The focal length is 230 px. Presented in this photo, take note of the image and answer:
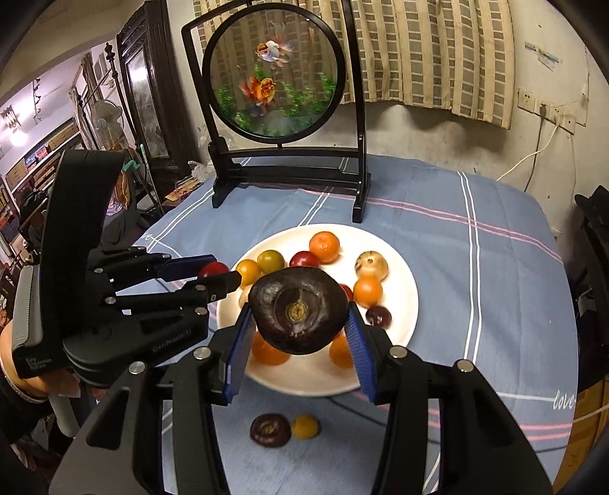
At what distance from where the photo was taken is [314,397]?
0.220 m

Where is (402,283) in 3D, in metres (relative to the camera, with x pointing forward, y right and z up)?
(0.281, 0.131, -0.045)

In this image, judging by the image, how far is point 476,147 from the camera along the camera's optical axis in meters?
0.724

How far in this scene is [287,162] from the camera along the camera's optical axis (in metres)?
0.625

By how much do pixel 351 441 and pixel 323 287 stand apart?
0.645ft

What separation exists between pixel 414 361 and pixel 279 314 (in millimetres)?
63

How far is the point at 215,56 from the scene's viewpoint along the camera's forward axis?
33.3 cm

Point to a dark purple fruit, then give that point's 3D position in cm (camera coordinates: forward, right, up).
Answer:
(299, 309), at (10.6, -0.1, -2.8)

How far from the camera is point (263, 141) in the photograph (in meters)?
0.450

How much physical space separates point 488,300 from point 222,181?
599mm

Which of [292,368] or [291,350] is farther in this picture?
[292,368]

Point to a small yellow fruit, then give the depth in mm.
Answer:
(305, 427), 184 mm

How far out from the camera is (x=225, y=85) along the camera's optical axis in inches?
14.93

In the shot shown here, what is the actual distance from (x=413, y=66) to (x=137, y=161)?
2.016 m

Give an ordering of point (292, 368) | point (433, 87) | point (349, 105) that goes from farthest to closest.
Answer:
point (349, 105) → point (433, 87) → point (292, 368)

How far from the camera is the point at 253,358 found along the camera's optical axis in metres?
0.251

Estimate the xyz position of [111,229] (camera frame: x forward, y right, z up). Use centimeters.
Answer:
(144.6, -155.8, 16.0)

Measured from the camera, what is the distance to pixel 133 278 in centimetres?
14.3

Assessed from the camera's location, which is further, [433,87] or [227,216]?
[433,87]
